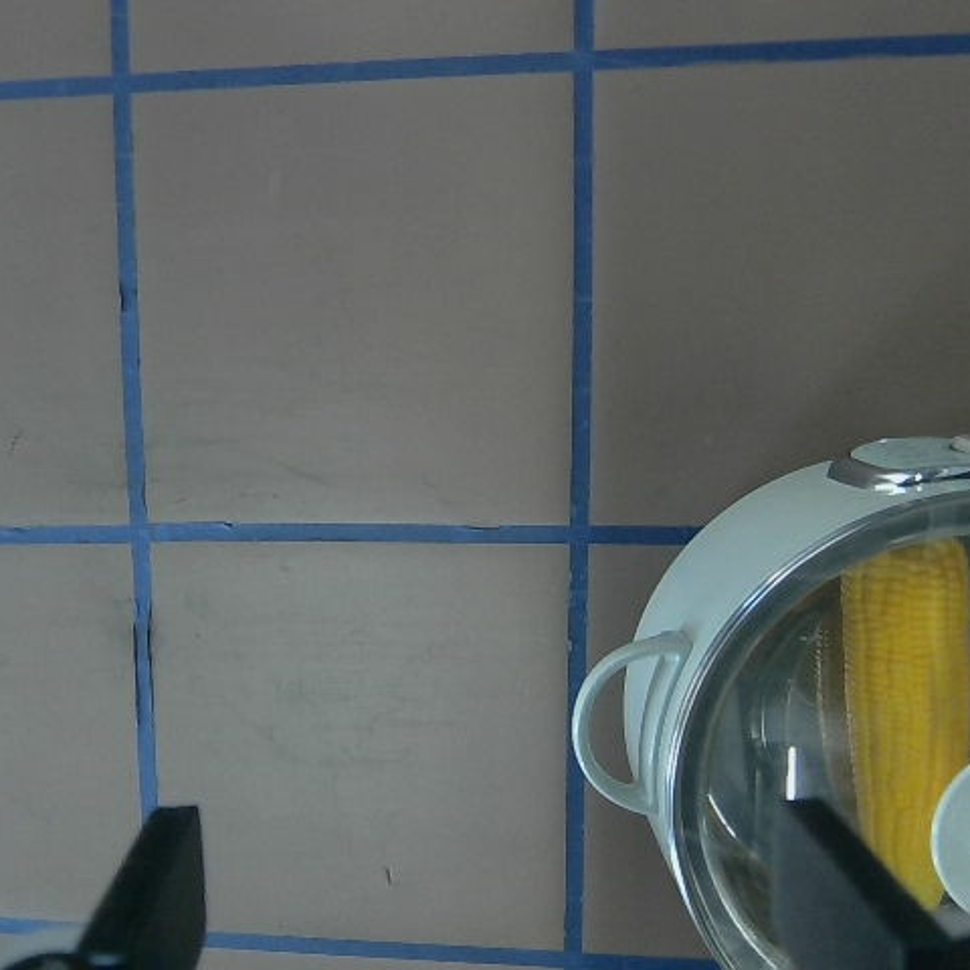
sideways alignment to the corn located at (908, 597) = Right 19.2 cm.
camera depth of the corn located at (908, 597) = 38.2 cm.
